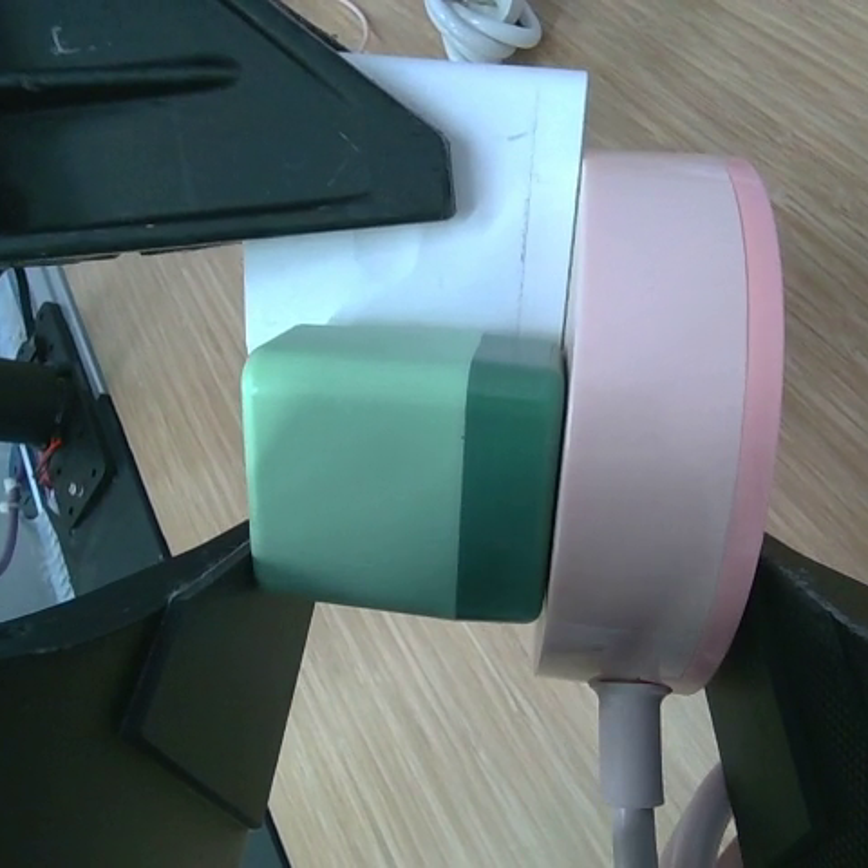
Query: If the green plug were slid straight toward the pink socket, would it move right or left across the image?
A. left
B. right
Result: B. right
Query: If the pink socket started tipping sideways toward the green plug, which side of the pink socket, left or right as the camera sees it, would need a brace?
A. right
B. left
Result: B. left
